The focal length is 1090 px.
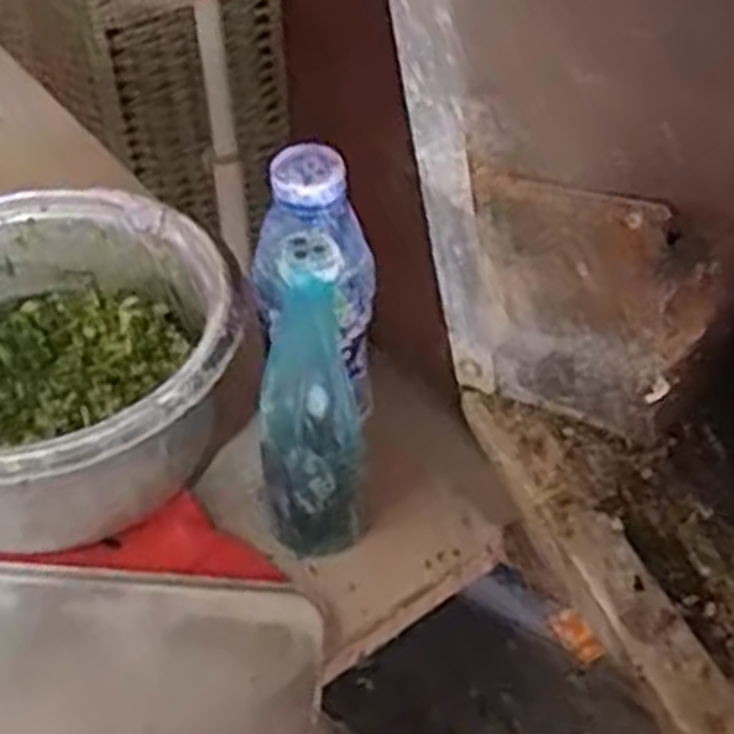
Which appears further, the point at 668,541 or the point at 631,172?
the point at 668,541

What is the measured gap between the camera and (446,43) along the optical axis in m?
0.445

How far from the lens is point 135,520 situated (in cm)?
65.5

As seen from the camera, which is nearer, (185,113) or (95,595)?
(95,595)

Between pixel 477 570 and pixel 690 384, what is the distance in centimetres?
17.3

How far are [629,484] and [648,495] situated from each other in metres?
0.012

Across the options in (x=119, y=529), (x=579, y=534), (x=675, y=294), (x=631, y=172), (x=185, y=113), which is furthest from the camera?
(x=185, y=113)

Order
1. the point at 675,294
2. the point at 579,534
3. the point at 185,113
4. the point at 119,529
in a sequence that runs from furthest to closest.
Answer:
the point at 185,113
the point at 119,529
the point at 579,534
the point at 675,294

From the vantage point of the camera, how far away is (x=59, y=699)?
23.52 inches

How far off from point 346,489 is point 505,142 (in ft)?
0.772

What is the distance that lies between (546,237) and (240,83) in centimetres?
115.1

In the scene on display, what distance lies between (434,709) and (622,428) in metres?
0.390

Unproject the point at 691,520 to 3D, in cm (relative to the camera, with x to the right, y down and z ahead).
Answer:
(16.7, 7.9, 56.7)

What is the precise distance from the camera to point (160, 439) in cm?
62.3

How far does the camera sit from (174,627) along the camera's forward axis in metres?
0.622

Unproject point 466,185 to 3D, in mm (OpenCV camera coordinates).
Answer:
(45, -83, 502)

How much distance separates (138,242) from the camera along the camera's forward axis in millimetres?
719

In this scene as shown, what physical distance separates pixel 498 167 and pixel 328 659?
0.985ft

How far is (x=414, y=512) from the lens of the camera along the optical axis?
2.292 feet

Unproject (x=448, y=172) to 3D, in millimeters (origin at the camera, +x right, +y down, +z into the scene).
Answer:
(37, -88, 499)

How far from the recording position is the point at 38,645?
0.613m

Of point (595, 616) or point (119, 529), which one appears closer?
point (595, 616)

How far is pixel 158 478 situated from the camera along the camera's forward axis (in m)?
0.632
